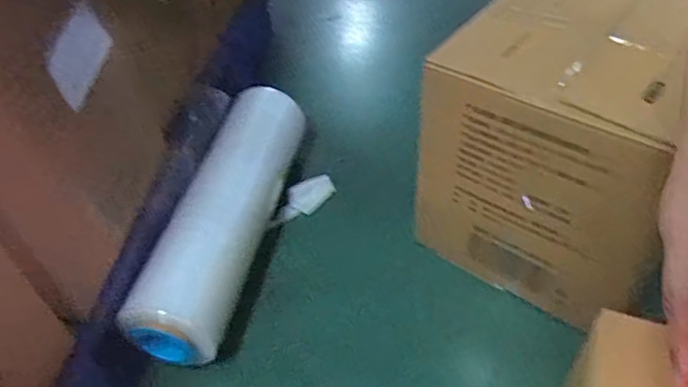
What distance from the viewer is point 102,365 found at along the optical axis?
728 mm

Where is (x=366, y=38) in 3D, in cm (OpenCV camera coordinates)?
(6.4, -44.5, 166.6)

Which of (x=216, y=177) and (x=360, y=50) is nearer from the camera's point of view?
(x=216, y=177)

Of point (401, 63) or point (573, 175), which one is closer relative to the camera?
point (573, 175)

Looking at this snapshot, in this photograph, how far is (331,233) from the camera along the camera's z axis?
3.329ft

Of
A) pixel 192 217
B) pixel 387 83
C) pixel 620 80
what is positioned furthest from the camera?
pixel 387 83

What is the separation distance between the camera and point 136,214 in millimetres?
783

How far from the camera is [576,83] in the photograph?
68.2 centimetres

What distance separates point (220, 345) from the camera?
2.600ft

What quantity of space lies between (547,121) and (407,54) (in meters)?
1.242

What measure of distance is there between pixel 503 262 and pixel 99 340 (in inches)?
22.34

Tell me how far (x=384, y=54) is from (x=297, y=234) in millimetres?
945

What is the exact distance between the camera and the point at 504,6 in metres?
0.794

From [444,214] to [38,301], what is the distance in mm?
544

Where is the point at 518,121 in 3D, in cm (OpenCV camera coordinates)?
(20.6, -8.5, 68.5)

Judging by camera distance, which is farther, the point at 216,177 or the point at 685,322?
the point at 216,177

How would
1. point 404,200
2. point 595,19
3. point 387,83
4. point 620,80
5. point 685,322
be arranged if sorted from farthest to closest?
point 387,83, point 404,200, point 595,19, point 620,80, point 685,322

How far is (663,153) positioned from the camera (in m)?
0.590

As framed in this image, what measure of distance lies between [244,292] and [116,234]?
8.38 inches

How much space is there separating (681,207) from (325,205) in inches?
30.60

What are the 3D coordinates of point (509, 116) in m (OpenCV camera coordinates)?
(0.197, -0.092, 0.687)

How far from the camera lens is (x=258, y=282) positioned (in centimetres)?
90.5

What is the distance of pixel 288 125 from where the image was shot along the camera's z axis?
1.062 m
